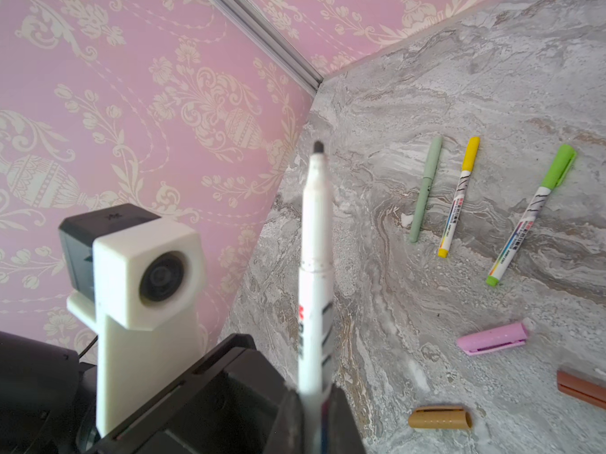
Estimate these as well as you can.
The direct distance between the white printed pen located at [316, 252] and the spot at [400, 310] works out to 307 millimeters.
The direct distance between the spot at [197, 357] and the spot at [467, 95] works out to 430 millimeters.
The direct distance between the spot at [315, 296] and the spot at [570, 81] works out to 385 millimeters.
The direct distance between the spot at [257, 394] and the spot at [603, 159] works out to 337 millimeters.
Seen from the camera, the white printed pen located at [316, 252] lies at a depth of 81 millimeters.
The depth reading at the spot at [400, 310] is 353 millimeters.
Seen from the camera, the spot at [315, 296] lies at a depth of 82 millimeters.
